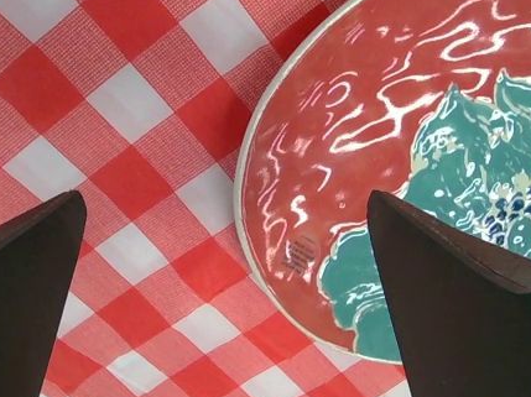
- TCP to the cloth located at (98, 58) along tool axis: 4 inches
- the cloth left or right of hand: left
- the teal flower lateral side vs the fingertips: right
